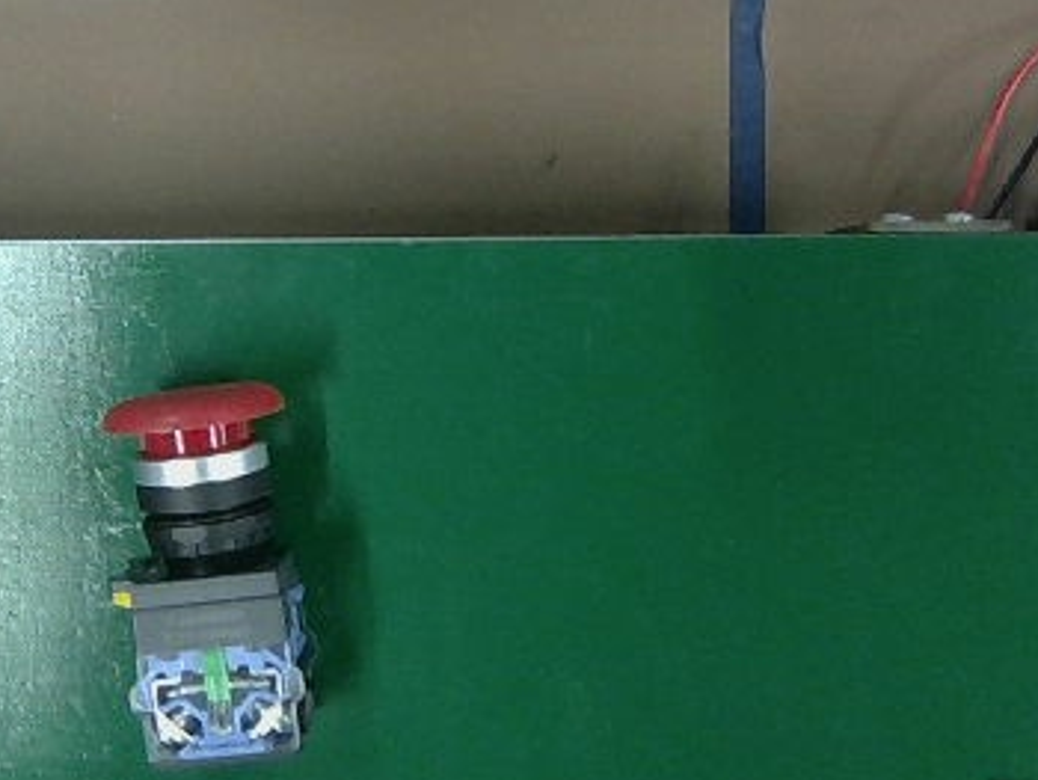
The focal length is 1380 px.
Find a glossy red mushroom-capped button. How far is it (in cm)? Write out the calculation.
Position in the image: (185, 422)
Endpoints: (108, 430), (279, 411)
Span in pixels = sqrt((279 - 108)^2 + (430 - 411)^2) = 172 px
Actual span ≈ 3.7 cm
Depth = focal length * actual span / span in pixels = 1380 * 3.7 / 172 = 29.7 cm
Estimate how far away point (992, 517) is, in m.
0.316
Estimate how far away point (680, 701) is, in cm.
31.6
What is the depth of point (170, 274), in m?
0.318
